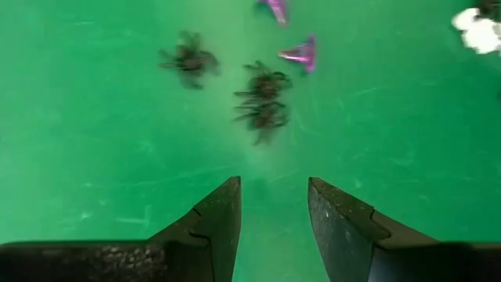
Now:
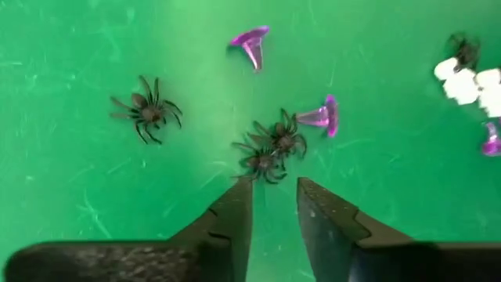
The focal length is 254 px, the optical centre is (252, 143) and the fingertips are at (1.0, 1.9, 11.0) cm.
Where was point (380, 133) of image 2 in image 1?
[397, 82]
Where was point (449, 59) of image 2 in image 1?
[469, 9]
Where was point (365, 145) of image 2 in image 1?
[383, 92]
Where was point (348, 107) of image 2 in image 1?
[363, 57]
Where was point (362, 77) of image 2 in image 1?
[377, 29]
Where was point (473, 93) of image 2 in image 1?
[493, 42]
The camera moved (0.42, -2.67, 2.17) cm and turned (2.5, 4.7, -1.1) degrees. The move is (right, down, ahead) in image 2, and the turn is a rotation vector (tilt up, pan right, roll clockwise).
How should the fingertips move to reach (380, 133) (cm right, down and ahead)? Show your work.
Same point in image 1: (397, 82)
Lens distortion: small
Without the rotation = (397, 82) rotated by (-2.5, -4.7, 1.1) degrees = (370, 98)
Parallax in y = 98 - 133 = -35 px
Pixels from centre = 98 - 143 = -45 px
Depth = (focal length * move down - pixels from centre * move ahead) / parallax = (254 * (-2.67) - (-45) * 2.17) / (-35) = (-678.18 - (-97.65)) / (-35) = -580.53 / (-35) = 16.6 cm
Right of the camera = (x - centre x) * depth / focal length = (380 - 252) * 16.6 / 254 = 8.4 cm
Down from the camera = (y - centre y) * depth / focal length = (133 - 143) * 16.6 / 254 = -0.7 cm
From the fingertips = (right, down, depth) - fingertips = (8.4, -0.7, 16.6) - (1.0, 1.9, 11.0) = (7.4, -2.6, 5.6) cm
Between the fingers? no
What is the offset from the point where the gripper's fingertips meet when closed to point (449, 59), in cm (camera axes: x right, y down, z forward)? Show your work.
Same point in image 1: (469, 9)
Lens distortion: small
Without the rotation = (469, 9) rotated by (-2.5, -4.7, 1.1) degrees = (434, 34)
Parallax in y = 34 - 59 = -25 px
Pixels from centre = 34 - 143 = -109 px
Depth = (focal length * move down - pixels from centre * move ahead) / parallax = (254 * (-2.67) - (-109) * 2.17) / (-25) = (-678.18 - (-236.53)) / (-25) = -441.65 / (-25) = 17.7 cm
Right of the camera ≈ 13.9 cm
Down from the camera ≈ -5.9 cm
From the fingertips = (right, down, depth) - fingertips = (13.9, -5.9, 17.7) - (1.0, 1.9, 11.0) = (12.9, -7.8, 6.7) cm
Between the fingers? no
